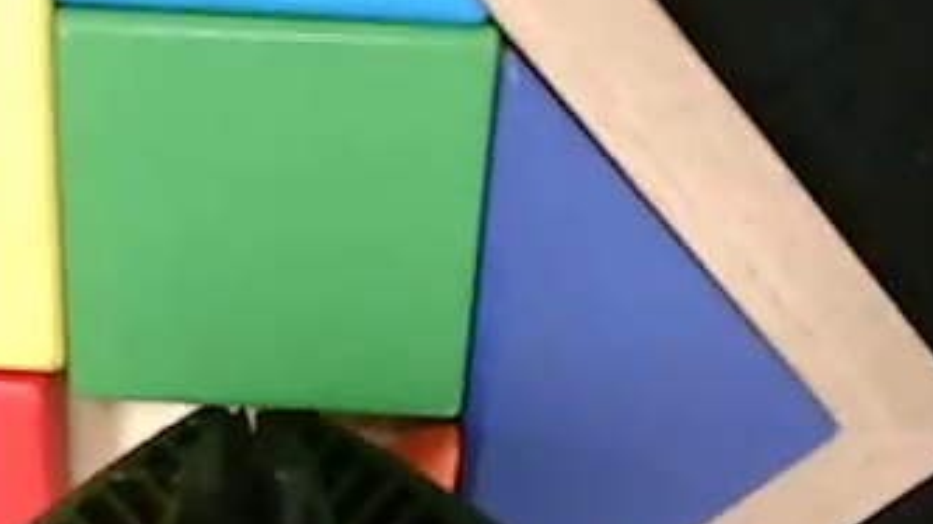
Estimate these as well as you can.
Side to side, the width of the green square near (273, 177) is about 0.037 meters.
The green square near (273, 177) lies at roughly 0.112 meters from the camera.
